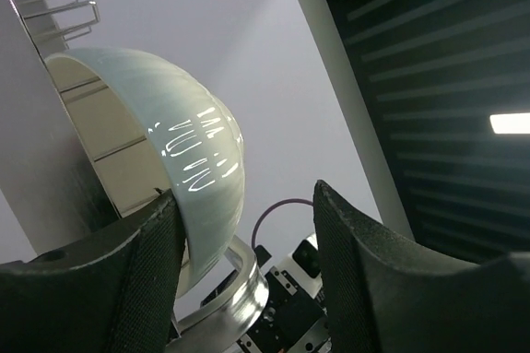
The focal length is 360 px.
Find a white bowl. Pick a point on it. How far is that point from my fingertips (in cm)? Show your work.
Where the fingertips would meet: at (247, 205), depth: about 14.8 cm
White bowl: at (193, 134), depth: about 13.0 cm
Ahead = object depth - fingertip depth = 13.0 - 14.8 = -1.8 cm
Right of the fingertips: about -1.9 cm
Down from the fingertips: about -2.9 cm
Straight-line distance = sqrt(ahead^2 + right^2 + down^2) = sqrt((-1.8)^2 + (-1.9)^2 + (-2.9)^2) = 3.9 cm
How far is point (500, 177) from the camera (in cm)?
221.9
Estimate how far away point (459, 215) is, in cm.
270.9
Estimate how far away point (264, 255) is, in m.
0.442
